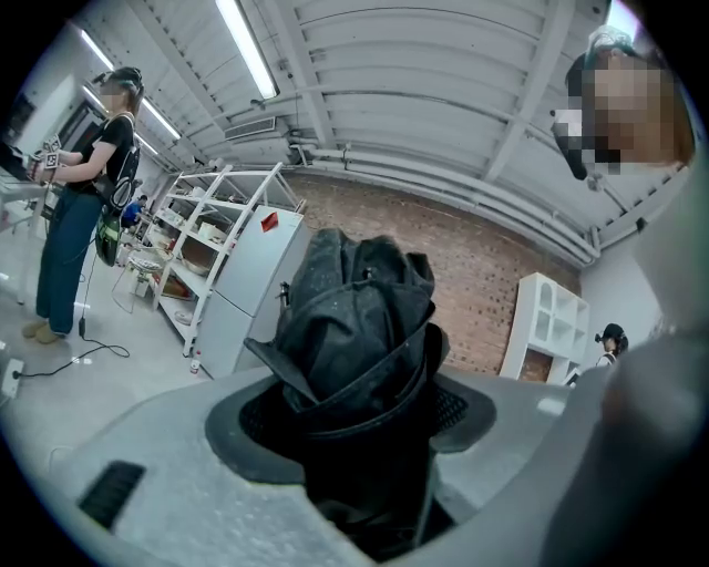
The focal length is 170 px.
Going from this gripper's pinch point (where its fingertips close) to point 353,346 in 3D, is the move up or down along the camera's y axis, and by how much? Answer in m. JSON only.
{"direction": "up", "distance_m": 0.021}

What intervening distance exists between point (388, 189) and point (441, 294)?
54.78 inches

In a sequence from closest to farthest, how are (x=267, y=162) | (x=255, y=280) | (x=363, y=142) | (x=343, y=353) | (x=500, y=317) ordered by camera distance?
(x=343, y=353) < (x=255, y=280) < (x=500, y=317) < (x=363, y=142) < (x=267, y=162)

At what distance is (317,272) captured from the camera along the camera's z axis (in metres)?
0.091

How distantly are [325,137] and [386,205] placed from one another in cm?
115.5

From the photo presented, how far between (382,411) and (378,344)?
0.126 feet

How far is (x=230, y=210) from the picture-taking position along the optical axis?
142.6 centimetres

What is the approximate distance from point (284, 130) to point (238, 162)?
5.107 feet

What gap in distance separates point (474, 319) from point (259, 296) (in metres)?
1.891

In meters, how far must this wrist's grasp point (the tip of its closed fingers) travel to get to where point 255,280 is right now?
1.273

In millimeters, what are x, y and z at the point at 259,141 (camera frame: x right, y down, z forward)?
(-1361, -1957, 1791)

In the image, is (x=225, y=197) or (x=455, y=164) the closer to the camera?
(x=455, y=164)

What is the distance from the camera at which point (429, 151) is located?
156.0cm

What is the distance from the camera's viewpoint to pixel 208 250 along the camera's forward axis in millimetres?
1836

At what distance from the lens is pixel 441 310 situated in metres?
1.474

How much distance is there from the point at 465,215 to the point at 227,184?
306.2 centimetres

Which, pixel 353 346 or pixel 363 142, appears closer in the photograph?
pixel 353 346

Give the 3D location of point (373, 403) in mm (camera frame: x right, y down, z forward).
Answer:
(10, 65, 74)

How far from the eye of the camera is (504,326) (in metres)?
1.325

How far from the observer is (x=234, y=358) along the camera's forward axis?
100.8cm

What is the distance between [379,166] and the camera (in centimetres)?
168.0

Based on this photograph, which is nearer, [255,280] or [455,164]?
[255,280]

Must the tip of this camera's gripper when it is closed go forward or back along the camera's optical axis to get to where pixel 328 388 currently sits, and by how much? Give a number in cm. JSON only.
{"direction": "back", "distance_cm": 3.3}

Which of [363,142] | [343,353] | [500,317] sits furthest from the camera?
[363,142]

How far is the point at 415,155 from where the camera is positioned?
1.686 m

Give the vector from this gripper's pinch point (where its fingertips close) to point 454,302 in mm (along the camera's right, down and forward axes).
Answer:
(958, 190, 1364)

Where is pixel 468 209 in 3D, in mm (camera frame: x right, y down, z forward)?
(1348, -815, 1695)
